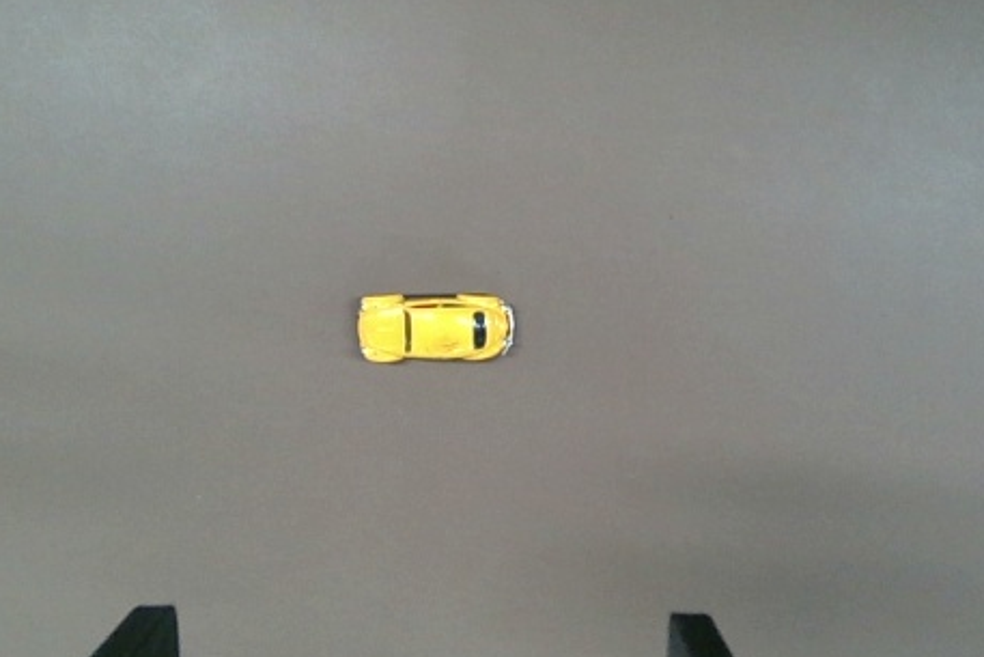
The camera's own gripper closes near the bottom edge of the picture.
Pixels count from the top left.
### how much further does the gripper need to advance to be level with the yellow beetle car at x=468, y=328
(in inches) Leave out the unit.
16.2

